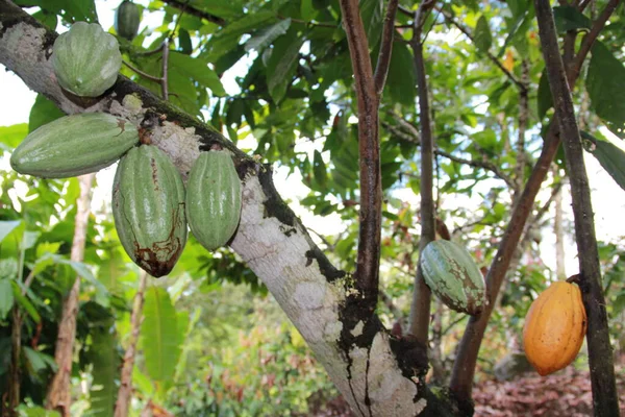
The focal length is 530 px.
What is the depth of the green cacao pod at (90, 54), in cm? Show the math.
Edges: (85, 21), (85, 97)
Actual size ≈ 11.7 cm
Size in pixels = 97 - 21 = 76 px
Distance from the camera = focal length * actual size / size in pixels = 530 * 11.7 / 76 = 81.6 cm
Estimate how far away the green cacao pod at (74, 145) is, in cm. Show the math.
Edges: (9, 159), (139, 135)
Actual size ≈ 19.7 cm
Size in pixels = sqrt((139 - 9)^2 + (159 - 135)^2) = 132 px
Distance from the camera = focal length * actual size / size in pixels = 530 * 19.7 / 132 = 79.1 cm
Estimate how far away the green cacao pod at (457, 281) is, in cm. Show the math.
Edges: (430, 242), (479, 312)
Actual size ≈ 16.8 cm
Size in pixels = sqrt((479 - 430)^2 + (312 - 242)^2) = 85 px
Distance from the camera = focal length * actual size / size in pixels = 530 * 16.8 / 85 = 104.8 cm
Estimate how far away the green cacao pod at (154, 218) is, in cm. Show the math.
Edges: (144, 143), (154, 277)
Actual size ≈ 19.5 cm
Size in pixels = sqrt((154 - 144)^2 + (277 - 143)^2) = 134 px
Distance from the camera = focal length * actual size / size in pixels = 530 * 19.5 / 134 = 77.1 cm
